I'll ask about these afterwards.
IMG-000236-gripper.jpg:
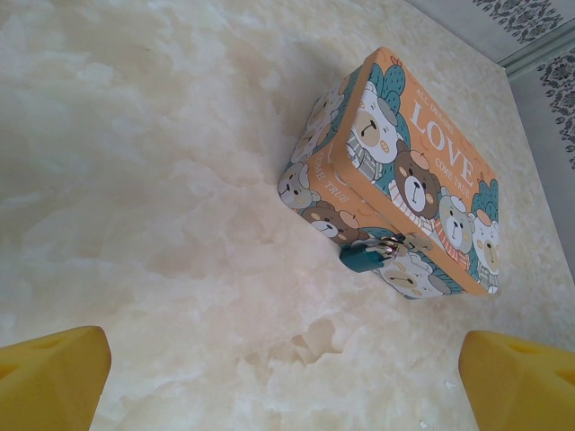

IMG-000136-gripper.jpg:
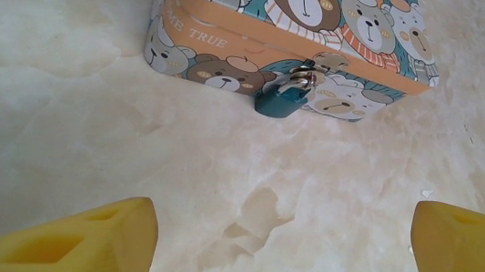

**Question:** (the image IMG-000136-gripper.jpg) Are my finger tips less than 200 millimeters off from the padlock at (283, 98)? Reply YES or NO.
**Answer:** YES

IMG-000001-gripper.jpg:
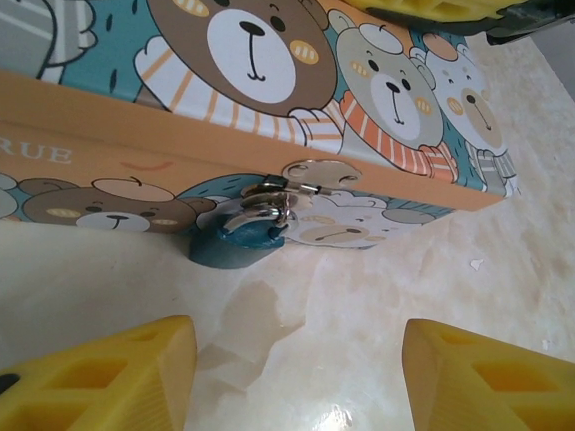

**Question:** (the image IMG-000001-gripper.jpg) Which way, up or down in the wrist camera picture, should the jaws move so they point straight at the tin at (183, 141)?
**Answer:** up

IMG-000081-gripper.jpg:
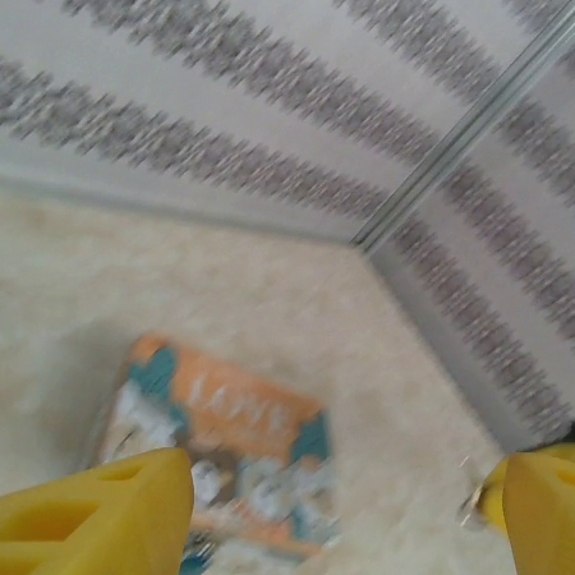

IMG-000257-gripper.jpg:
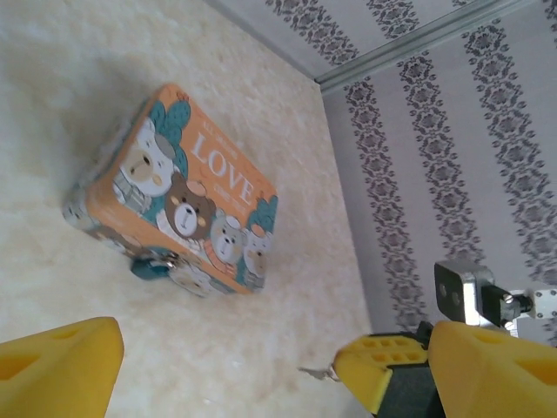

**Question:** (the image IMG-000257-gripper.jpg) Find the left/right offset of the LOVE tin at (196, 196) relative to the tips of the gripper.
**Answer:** 66 millimeters left

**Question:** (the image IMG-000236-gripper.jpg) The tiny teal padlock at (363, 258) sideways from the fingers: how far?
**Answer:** 60 millimeters right

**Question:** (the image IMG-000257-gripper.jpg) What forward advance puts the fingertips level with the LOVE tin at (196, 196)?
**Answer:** 192 millimeters

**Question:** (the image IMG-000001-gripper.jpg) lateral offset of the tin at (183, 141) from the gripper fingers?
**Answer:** 24 millimeters left

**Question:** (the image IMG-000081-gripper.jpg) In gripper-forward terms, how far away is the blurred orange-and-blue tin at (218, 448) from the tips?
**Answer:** 191 millimeters

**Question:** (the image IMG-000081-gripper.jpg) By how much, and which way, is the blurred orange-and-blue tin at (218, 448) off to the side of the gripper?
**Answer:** 88 millimeters left

